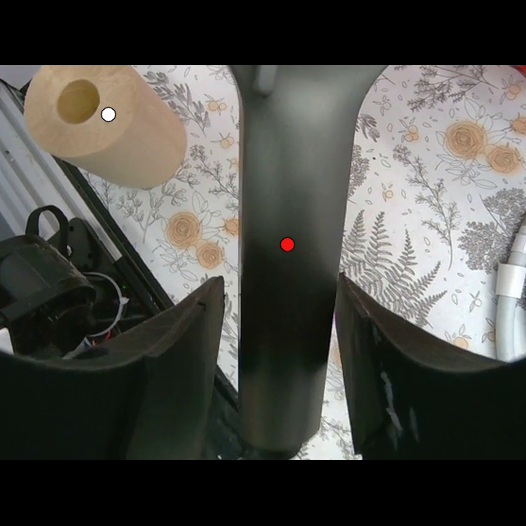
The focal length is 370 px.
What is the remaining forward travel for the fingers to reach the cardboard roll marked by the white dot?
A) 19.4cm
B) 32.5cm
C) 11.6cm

A

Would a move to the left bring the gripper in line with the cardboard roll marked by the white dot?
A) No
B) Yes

B

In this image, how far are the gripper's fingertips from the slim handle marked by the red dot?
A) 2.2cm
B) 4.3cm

B

